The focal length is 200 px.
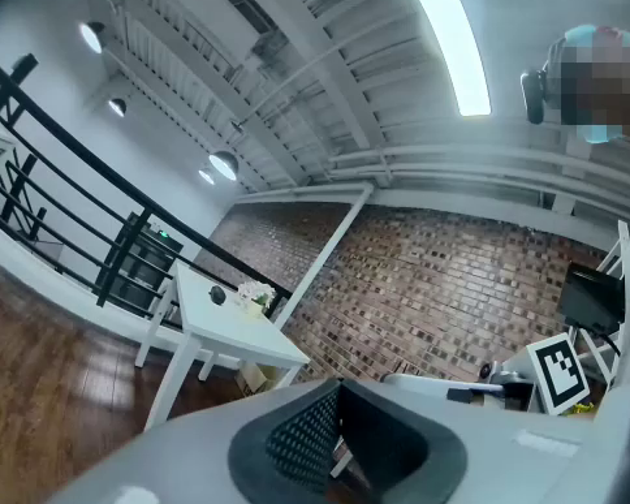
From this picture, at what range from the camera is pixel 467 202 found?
5.028 feet

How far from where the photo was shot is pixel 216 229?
19.632ft

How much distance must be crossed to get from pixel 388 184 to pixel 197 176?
18.129ft

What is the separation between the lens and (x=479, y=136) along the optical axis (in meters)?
1.351

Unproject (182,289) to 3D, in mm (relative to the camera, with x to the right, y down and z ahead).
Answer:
(-559, 144, 745)

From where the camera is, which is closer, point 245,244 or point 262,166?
point 245,244

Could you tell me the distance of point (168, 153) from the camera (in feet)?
15.523

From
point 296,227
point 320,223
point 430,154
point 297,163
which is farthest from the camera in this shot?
point 297,163

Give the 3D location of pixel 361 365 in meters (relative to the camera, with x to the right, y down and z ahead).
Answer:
(0.339, 0.850, 1.292)

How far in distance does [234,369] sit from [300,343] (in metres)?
0.666

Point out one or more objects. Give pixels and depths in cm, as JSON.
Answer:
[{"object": "case", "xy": [219, 297], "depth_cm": 86.3}]

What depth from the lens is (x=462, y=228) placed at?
4.673 ft

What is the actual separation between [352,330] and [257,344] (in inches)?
40.90

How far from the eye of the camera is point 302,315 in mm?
1927

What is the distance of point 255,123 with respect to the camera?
115.70 inches

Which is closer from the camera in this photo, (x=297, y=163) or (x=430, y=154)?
(x=430, y=154)

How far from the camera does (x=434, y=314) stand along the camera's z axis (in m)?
1.199

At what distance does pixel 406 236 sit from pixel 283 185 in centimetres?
374.1
